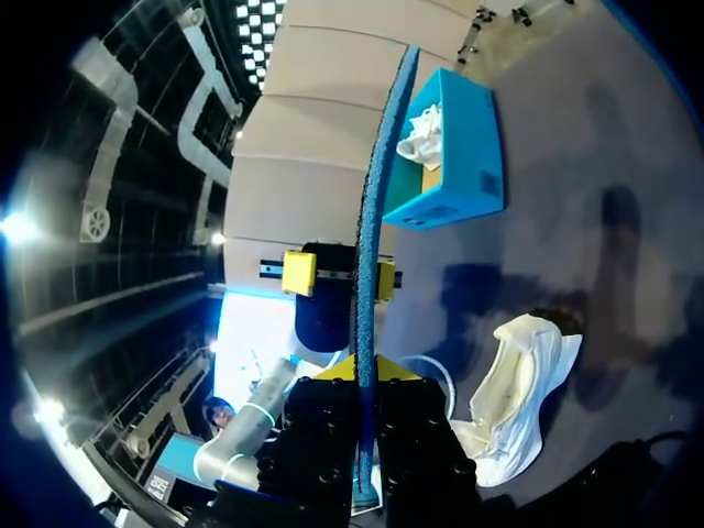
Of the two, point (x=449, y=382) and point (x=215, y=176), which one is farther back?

Point (x=215, y=176)

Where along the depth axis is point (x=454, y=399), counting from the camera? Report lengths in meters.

Around 0.41 metres

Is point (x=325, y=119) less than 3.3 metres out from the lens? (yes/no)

Yes

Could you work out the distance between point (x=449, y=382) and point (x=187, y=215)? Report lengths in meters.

Around 5.34 metres

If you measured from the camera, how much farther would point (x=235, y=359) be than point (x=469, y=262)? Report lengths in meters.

Around 1.10 metres

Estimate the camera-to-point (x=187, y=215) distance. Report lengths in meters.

Around 3.70 metres

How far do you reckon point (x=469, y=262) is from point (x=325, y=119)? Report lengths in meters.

Around 1.90 metres

